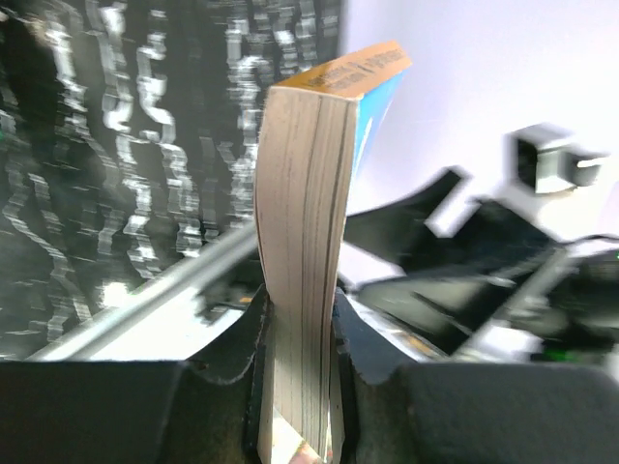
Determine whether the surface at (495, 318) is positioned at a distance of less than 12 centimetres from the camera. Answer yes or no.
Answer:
no
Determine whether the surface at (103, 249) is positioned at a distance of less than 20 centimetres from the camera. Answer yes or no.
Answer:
no
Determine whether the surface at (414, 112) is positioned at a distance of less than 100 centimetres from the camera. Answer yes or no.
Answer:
yes
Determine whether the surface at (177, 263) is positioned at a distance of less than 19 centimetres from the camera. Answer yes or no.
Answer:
no
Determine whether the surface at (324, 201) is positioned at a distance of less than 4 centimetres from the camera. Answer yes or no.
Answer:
no
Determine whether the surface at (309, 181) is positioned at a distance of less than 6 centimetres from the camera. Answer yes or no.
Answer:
no
